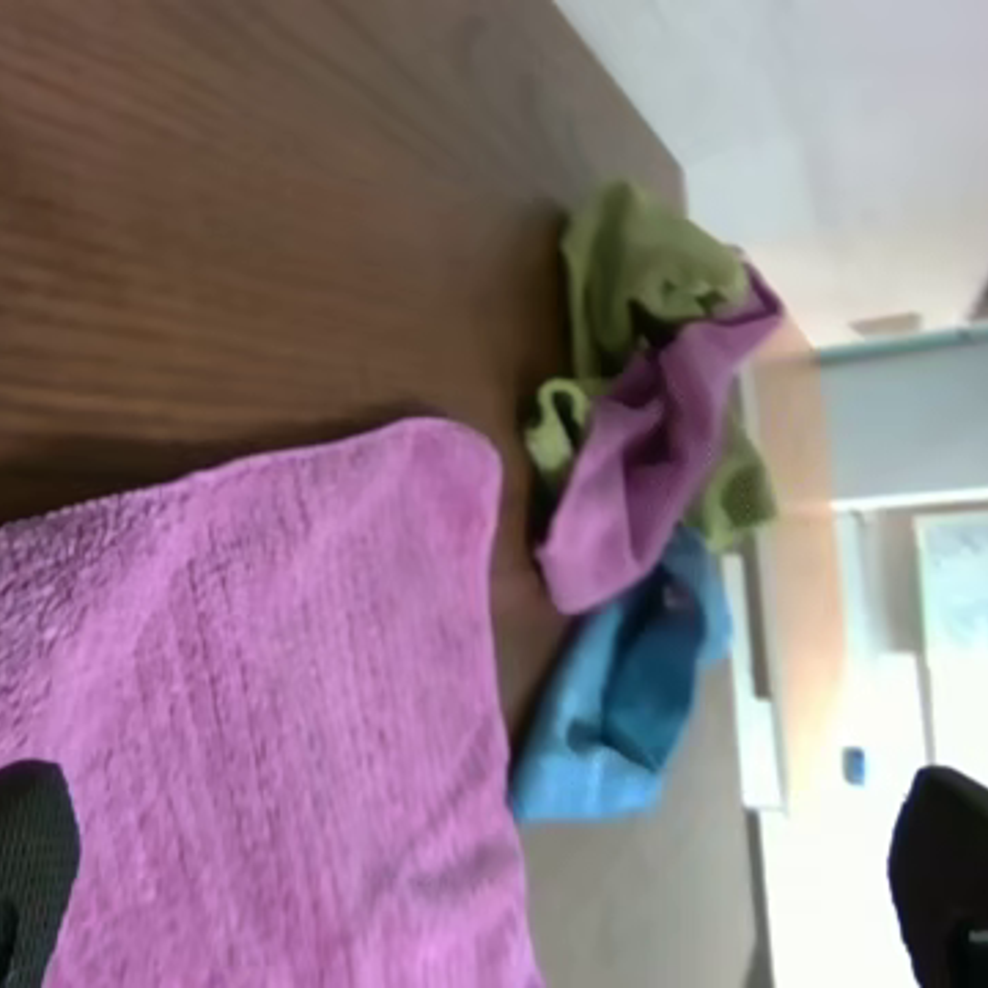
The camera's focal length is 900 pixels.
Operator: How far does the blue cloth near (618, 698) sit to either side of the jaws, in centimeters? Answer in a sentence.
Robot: The horizontal offset in the image from the tool tip to the blue cloth near (618, 698) is 7.6cm to the right.
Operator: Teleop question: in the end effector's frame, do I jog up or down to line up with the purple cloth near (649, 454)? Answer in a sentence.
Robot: To aim directly at the purple cloth near (649, 454), the end effector must shift, in its own frame, down.
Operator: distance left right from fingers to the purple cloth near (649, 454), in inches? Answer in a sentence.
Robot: With respect to the gripper tips, the lateral displacement of the purple cloth near (649, 454) is 3.7in to the right.
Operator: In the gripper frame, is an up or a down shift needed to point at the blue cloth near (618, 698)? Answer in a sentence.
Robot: To aim directly at the blue cloth near (618, 698), the end effector must shift, in its own frame, down.
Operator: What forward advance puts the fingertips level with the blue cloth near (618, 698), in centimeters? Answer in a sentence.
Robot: The approach-axis offset between the TCP and the blue cloth near (618, 698) is 30.9cm.
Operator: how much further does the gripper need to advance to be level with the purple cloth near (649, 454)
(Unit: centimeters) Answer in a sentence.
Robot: The approach depth from the fingertips to the purple cloth near (649, 454) is about 38.2cm.
